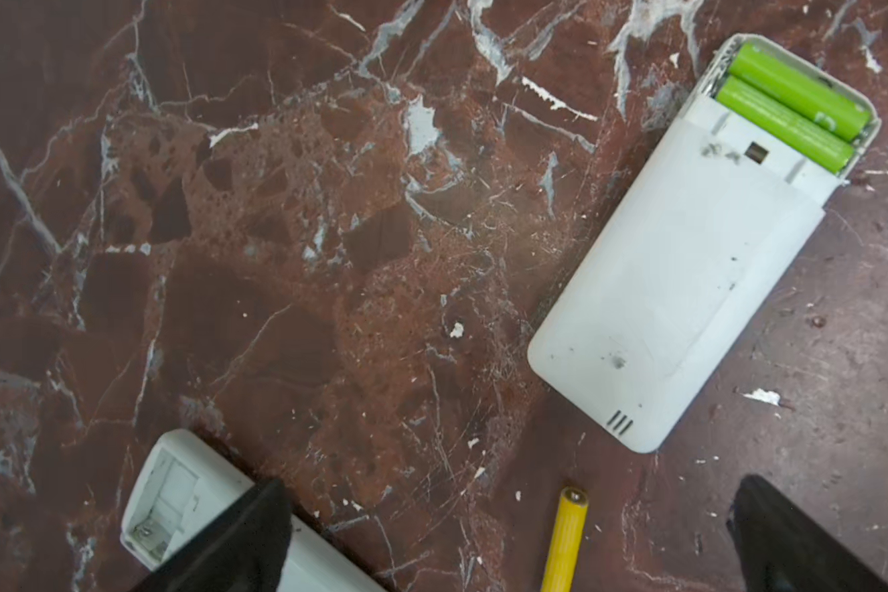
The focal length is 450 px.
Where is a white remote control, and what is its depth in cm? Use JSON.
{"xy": [672, 291], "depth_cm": 14.5}
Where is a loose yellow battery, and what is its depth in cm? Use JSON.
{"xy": [562, 552], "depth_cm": 16.5}
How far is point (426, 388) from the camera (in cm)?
18.5
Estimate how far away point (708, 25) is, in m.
0.16
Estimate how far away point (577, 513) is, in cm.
16.3
